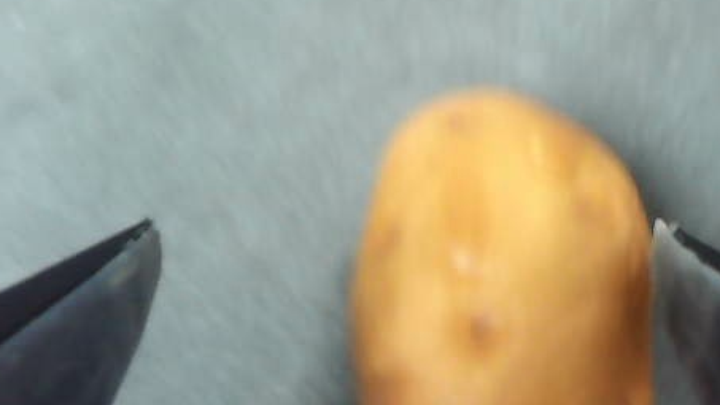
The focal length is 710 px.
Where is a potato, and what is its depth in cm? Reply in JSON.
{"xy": [499, 297], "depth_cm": 12.7}
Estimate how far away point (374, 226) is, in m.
0.157
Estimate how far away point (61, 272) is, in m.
0.104
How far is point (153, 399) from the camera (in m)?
0.179
